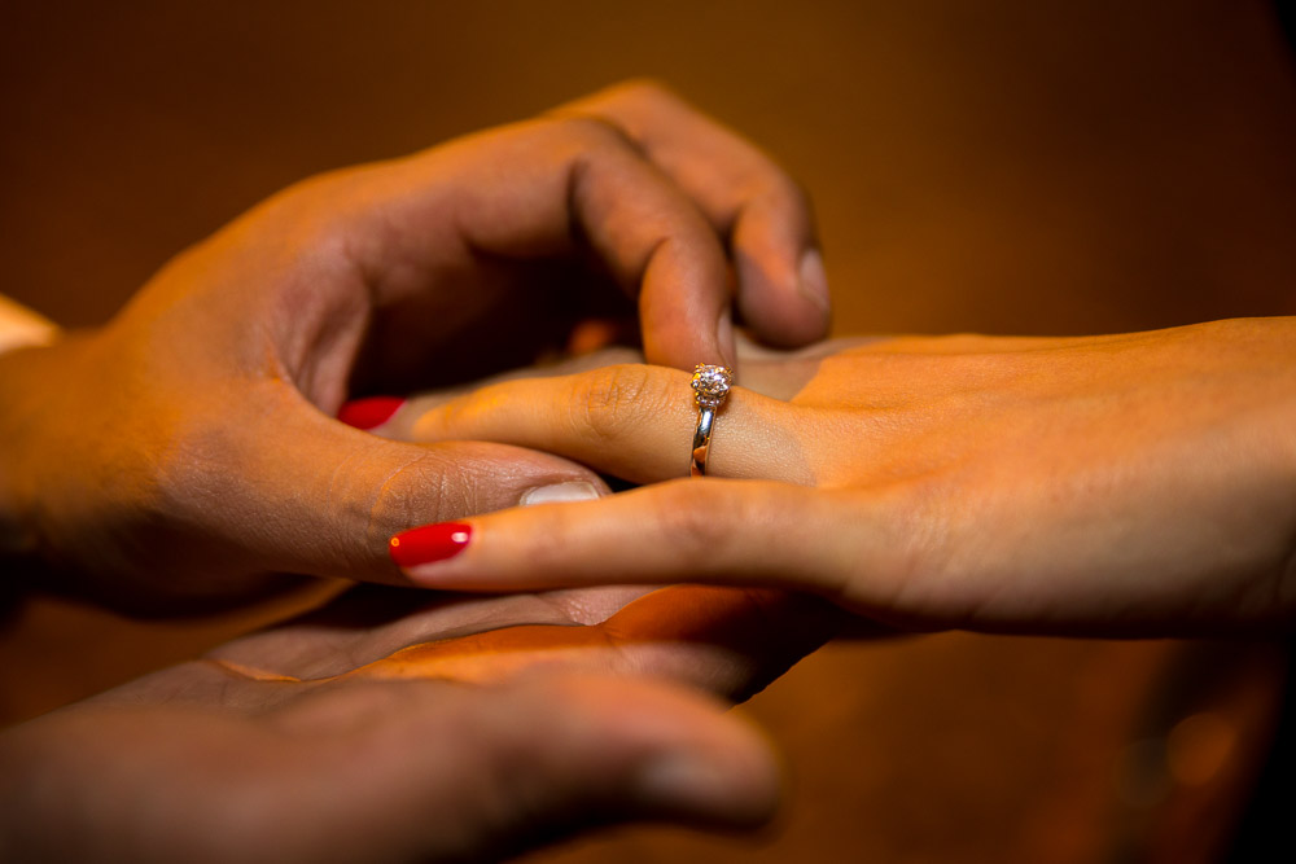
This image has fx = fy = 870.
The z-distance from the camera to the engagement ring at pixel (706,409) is 11.9 cm.
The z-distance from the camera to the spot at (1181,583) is 9.8 cm.
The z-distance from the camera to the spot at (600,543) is 9.7 cm.
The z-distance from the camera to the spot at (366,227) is 14.4 cm.
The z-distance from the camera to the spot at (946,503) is 10.2 cm.
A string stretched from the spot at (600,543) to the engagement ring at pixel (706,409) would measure 2.9 cm.
